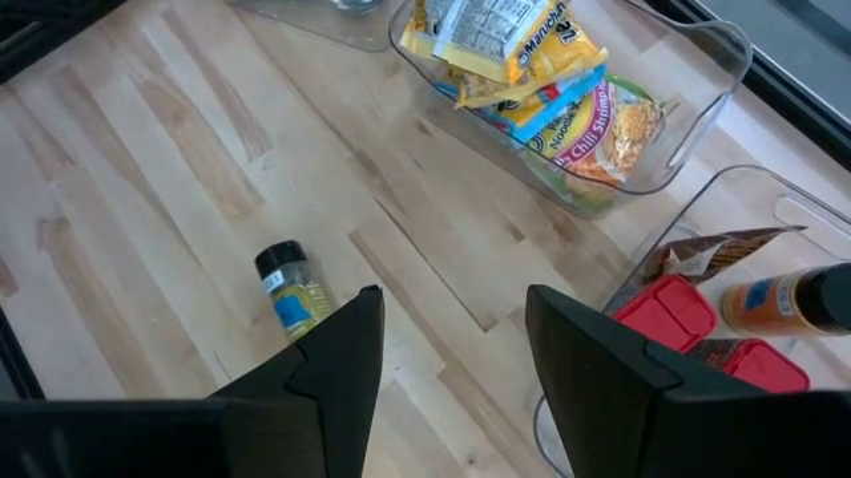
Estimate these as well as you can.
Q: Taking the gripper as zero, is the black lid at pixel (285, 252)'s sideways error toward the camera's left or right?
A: left
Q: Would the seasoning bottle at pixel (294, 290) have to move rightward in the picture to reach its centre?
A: yes
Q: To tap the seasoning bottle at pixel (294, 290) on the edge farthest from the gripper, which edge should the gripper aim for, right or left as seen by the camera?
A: left
